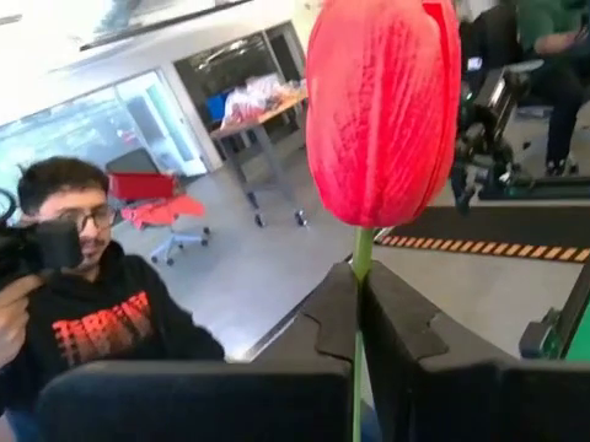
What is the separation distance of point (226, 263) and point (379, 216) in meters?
3.627

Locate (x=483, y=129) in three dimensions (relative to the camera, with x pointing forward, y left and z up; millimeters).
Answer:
(787, -383, 186)

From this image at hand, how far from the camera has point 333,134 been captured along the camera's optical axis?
8.7 centimetres

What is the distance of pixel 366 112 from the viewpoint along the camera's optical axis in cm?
8.2

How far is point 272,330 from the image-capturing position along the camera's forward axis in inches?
94.66

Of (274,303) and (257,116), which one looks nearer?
(274,303)

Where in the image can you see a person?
[81,283]

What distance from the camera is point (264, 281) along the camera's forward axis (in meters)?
3.017

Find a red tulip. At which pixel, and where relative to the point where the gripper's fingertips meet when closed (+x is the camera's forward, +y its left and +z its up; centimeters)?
[381,111], offset (-2.8, -0.3, 4.0)

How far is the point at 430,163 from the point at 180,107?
596.1 centimetres

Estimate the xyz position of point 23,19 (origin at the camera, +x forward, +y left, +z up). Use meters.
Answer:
(4.567, 3.059, 2.286)

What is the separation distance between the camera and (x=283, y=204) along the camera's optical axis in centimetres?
440.8

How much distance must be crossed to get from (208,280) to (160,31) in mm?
3707

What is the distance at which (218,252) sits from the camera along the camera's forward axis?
398.1cm

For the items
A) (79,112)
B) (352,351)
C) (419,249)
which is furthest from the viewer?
(79,112)

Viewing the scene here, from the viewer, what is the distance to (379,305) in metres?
0.080

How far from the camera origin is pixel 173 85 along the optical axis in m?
5.514

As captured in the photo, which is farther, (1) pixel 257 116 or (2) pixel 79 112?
(2) pixel 79 112

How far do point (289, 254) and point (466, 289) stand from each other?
1574 mm
